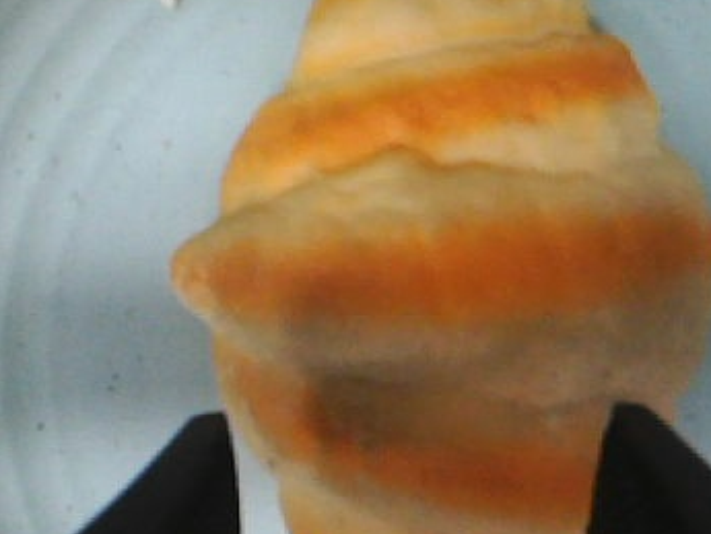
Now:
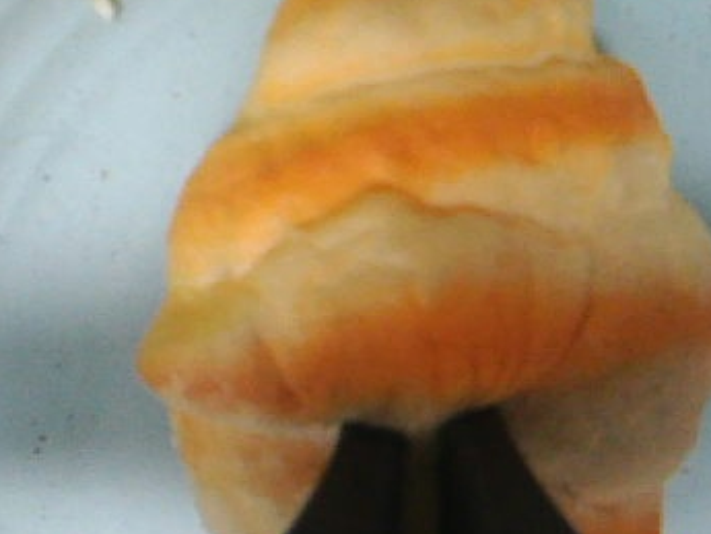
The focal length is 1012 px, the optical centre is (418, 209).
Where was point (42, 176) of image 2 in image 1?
[114, 145]
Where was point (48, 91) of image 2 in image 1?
[119, 71]
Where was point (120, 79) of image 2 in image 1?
[180, 61]
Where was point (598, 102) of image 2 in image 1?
[595, 66]
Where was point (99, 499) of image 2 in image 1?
[164, 433]
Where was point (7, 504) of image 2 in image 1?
[84, 435]
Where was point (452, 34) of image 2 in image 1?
[466, 9]
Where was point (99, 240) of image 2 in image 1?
[163, 202]
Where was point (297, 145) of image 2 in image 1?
[334, 106]
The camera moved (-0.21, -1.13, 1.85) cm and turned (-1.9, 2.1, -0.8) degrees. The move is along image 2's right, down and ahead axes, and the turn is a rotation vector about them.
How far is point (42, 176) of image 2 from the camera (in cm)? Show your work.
Same point in image 1: (114, 145)
Lens distortion: small
Corrected for the turn = (114, 145) rotated by (1.9, -2.1, 0.8) degrees = (73, 106)
Disparity in y = 106 - 176 = -70 px
Pixels from centre = 106 - 209 = -103 px
Depth = (focal length * move down - pixels from centre * move ahead) / disparity = (1012 * (-1.13) - (-103) * 1.85) / (-70) = (-1143.56 - (-190.55)) / (-70) = -953.01 / (-70) = 13.6 cm
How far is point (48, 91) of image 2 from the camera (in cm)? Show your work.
Same point in image 1: (119, 71)
Lens distortion: small
Corrected for the turn = (119, 71) rotated by (1.9, -2.1, 0.8) degrees = (79, 30)
Disparity in y = 30 - 91 = -61 px
Pixels from centre = 30 - 209 = -179 px
Depth = (focal length * move down - pixels from centre * move ahead) / disparity = (1012 * (-1.13) - (-179) * 1.85) / (-61) = (-1143.56 - (-331.15)) / (-61) = -812.41 / (-61) = 13.3 cm
